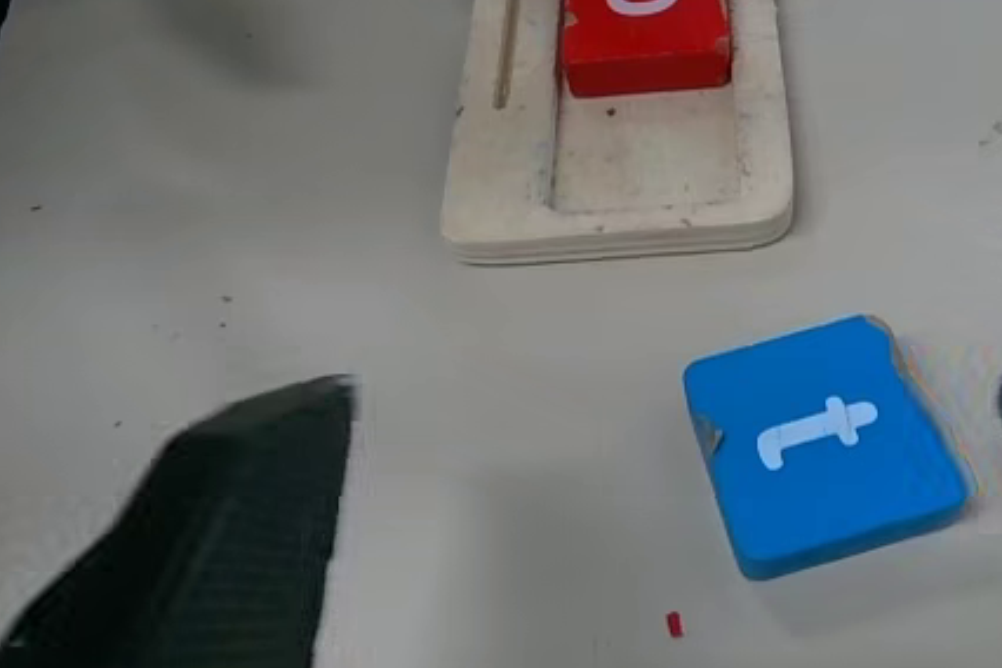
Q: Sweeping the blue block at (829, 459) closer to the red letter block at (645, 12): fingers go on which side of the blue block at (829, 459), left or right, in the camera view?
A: right
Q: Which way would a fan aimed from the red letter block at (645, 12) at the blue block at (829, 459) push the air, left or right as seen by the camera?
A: right
